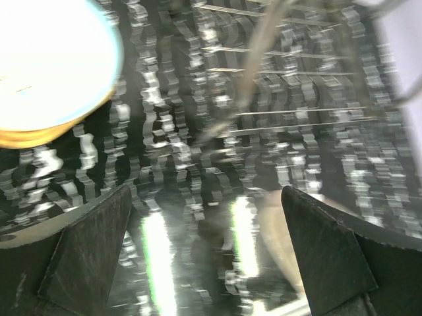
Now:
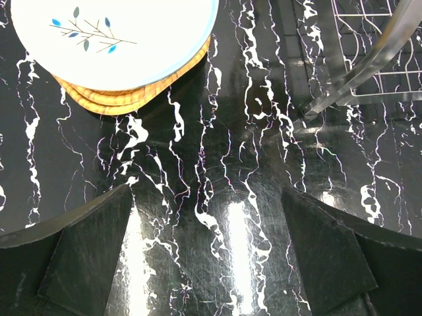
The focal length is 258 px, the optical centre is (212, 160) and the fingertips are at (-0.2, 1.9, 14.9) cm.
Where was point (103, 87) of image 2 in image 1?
[9, 128]
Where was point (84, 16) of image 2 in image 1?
out of view
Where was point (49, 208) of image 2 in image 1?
out of view
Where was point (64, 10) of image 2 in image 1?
out of view
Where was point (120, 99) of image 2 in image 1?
[27, 135]
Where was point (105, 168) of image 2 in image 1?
[9, 199]
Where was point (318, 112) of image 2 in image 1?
[208, 141]
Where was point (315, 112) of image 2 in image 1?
[205, 141]
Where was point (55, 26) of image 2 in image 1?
out of view
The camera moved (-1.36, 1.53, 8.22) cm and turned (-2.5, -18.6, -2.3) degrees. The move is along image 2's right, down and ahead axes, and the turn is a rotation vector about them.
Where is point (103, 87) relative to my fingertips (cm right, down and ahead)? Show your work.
Match in image 1: (9, 128)
Lens distortion: small
Without the rotation = (9, 128) rotated by (2.5, 18.6, 2.3) degrees = (121, 117)
Disparity in y = 117 − 87 = 30 px
Pixels from centre = 117 − 160 = -43 px
Depth = (focal length × move down − pixels from centre × move ahead) ÷ disparity = (258 × 1.53 − (-43) × 8.22) ÷ 30 = (394.74 − (-353.46)) ÷ 30 = 748.2 ÷ 30 = 24.9 cm
Right of the camera ≈ -10.6 cm
Down from the camera ≈ -7.2 cm
From the fingertips = (right, down, depth) − fingertips = (-10.6, -7.2, 24.9) − (-0.2, 1.9, 14.9) = (-10.4, -9.1, 10.0) cm
Would the fingertips close on that exact spot? no
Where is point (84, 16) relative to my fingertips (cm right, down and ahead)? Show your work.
Match in image 1: out of view, so can't triangulate
Depth ≈ 26.0 cm
Right of the camera ≈ -13.1 cm
Down from the camera ≈ -14.7 cm
From the fingertips = (right, down, depth) − fingertips = (-13.1, -14.7, 26.0) − (-0.2, 1.9, 14.9) = (-12.9, -16.6, 11.1) cm
Would the fingertips close on that exact spot? no
